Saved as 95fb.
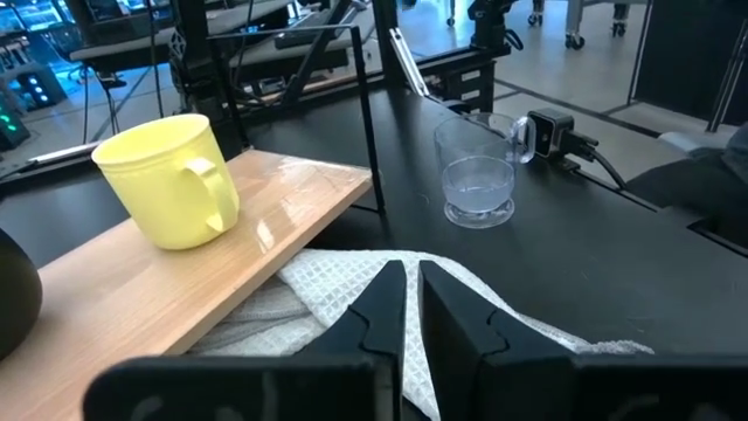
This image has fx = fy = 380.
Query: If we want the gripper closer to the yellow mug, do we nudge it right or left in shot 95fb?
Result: left
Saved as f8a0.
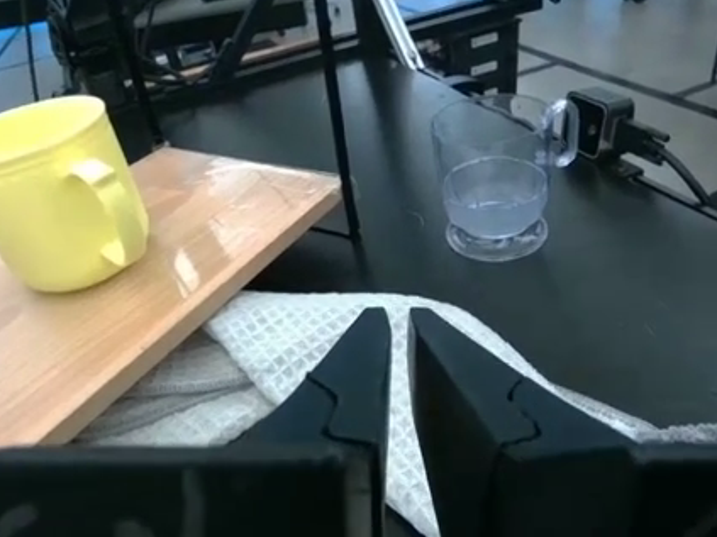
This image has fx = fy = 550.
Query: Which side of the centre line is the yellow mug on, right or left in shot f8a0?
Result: left
